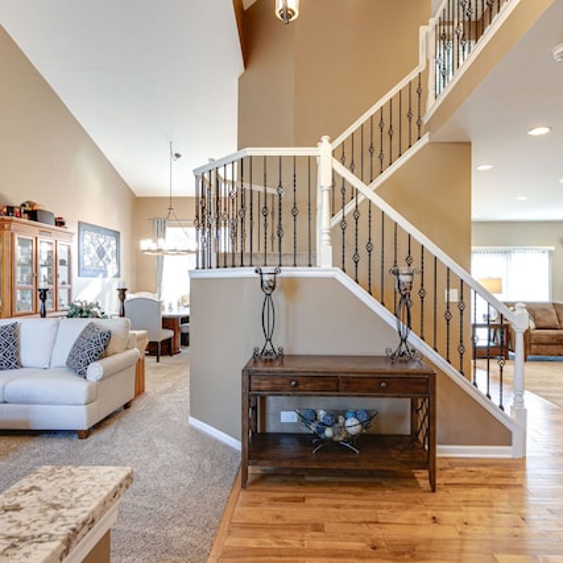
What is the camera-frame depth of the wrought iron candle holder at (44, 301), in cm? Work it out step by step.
Edge pixels: (43, 288), (43, 318)
Real size parallel to the image plane ≈ 39.0 cm
Apparent size = 318 - 288 = 30 px
Focal length ≈ 410 px
Distance = focal length × real size / apparent size = 410 × 39.0 / 30 = 533.0 cm
